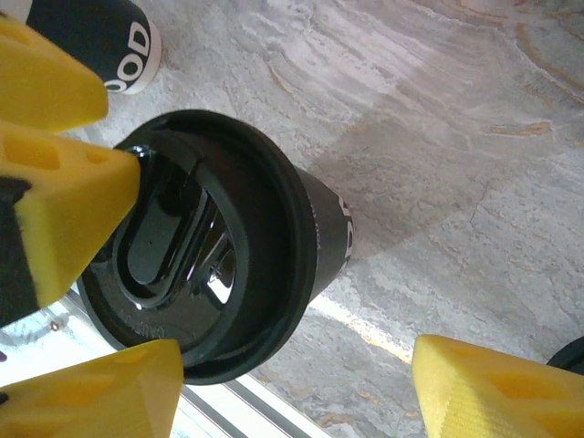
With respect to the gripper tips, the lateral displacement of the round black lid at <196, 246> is 1 inch left.
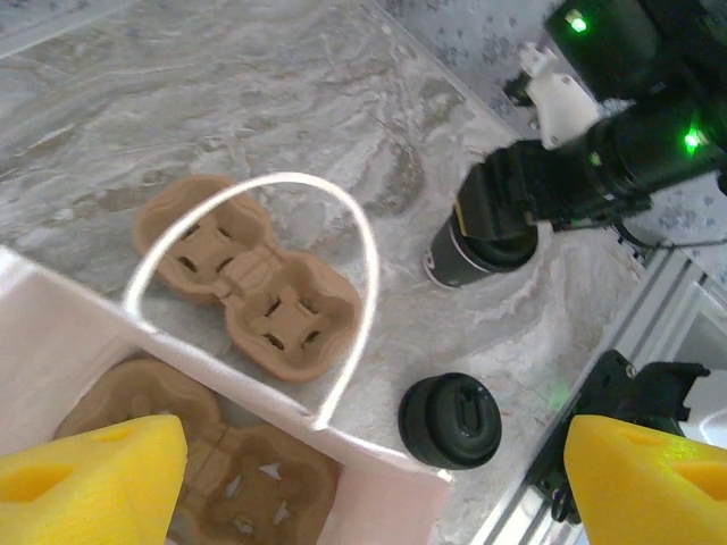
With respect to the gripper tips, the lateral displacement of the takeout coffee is 3 inches right.
